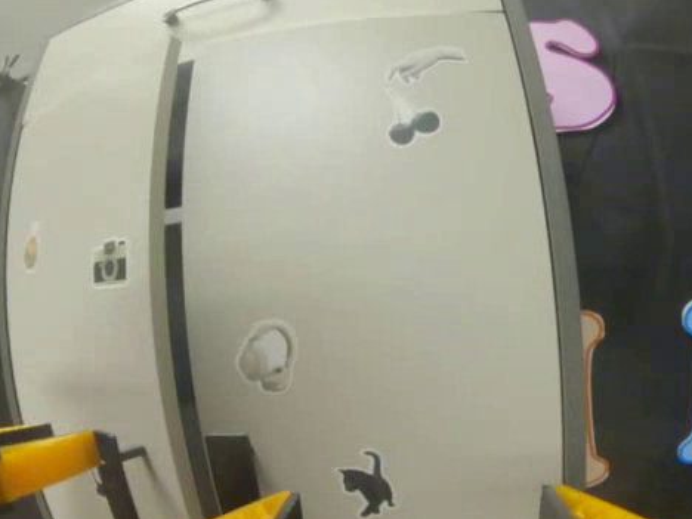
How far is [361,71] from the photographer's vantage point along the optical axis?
1.111ft

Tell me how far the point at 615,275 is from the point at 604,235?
0.211ft

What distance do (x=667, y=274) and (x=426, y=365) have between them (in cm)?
46.3

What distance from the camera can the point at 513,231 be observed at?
11.70 inches

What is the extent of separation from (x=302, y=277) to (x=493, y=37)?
0.830 feet

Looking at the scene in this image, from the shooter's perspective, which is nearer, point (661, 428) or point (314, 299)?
point (314, 299)

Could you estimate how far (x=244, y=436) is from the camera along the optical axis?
0.32 metres

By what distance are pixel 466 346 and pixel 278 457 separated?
164 millimetres

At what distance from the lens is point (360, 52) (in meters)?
0.34

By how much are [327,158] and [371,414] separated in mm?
203

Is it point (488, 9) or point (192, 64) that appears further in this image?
point (192, 64)

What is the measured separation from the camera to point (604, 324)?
0.57 metres

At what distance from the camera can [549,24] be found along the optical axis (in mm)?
611

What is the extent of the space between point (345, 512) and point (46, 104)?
1.812 feet

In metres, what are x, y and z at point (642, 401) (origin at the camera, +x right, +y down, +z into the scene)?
(0.416, 0.224, 0.549)

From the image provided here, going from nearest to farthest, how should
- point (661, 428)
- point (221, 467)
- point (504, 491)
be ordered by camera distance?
1. point (504, 491)
2. point (221, 467)
3. point (661, 428)

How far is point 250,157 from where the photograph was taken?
0.34 metres

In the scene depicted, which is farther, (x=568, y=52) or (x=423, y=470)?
(x=568, y=52)

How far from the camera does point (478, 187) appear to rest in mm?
306

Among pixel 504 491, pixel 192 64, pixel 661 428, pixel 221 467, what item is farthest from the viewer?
pixel 661 428

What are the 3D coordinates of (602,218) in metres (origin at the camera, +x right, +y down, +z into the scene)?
(0.343, -0.070, 0.573)

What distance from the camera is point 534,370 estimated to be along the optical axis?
11.16 inches

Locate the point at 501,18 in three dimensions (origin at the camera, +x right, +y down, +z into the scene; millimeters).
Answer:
(116, -225, 325)
